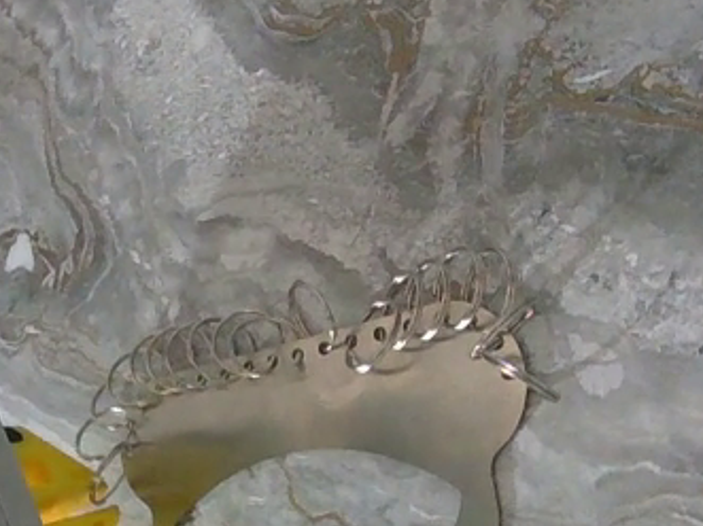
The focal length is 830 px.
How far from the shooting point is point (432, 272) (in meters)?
0.237

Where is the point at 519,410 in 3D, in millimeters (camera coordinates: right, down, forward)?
(42, 37, 214)

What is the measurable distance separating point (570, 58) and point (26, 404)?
247mm

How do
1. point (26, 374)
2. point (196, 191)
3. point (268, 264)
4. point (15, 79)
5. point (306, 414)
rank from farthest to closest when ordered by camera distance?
1. point (15, 79)
2. point (26, 374)
3. point (196, 191)
4. point (268, 264)
5. point (306, 414)

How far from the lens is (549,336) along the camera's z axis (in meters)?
0.214

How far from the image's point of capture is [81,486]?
0.271 meters

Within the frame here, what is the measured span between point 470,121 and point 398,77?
0.032 m

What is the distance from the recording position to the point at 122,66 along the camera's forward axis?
0.342m

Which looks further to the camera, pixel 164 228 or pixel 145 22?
pixel 145 22

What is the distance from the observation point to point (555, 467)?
0.206 m

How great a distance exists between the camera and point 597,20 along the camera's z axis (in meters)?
0.222

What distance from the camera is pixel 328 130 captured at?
0.269 m

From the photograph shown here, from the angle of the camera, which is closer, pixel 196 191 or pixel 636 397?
pixel 636 397

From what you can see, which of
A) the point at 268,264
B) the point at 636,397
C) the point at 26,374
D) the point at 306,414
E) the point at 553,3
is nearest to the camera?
the point at 636,397

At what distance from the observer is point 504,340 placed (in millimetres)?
220

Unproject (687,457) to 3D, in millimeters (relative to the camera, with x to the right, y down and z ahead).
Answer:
(75, 43, 190)

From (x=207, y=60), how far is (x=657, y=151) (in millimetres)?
174

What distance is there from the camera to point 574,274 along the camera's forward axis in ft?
0.698

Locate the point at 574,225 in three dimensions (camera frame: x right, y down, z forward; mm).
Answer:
(57, -10, 215)

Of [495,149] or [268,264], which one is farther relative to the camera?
[268,264]

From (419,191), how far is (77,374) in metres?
0.159

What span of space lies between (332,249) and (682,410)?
0.111m

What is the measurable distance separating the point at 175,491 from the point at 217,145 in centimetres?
12.1
